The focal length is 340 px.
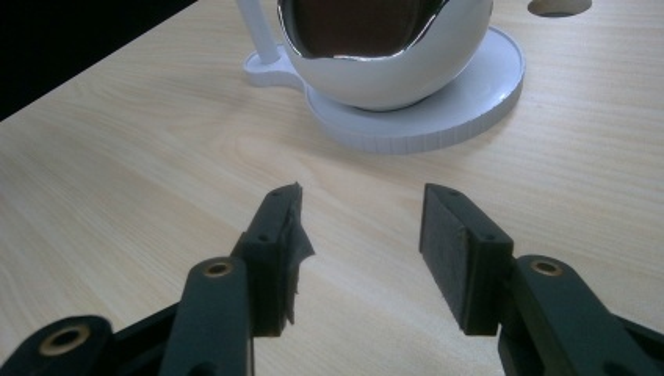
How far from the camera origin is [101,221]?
0.847 ft

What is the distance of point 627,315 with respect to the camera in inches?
5.46

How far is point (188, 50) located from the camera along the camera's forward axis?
17.69 inches

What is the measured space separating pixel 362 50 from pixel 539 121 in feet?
0.41

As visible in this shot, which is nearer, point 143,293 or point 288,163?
point 143,293

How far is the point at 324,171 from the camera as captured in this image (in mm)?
237

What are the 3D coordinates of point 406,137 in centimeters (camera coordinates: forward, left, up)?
(22.2, -4.9, 3.3)

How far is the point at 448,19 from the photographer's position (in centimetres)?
17.3

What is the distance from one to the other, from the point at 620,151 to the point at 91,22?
0.74m

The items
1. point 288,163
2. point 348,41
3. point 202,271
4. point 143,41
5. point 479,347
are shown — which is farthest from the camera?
point 143,41

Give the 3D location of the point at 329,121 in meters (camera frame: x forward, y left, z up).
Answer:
(0.252, 0.001, 0.049)

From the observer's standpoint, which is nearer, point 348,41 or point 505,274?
point 505,274

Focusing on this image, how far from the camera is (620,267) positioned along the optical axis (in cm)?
15.1

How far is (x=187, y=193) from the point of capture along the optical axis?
257 millimetres

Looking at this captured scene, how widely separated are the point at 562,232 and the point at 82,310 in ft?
0.90

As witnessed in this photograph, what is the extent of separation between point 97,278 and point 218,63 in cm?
27.5

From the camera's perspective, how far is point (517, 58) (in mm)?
240

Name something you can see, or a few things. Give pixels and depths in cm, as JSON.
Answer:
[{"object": "bowl", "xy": [376, 77], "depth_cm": 19.3}]
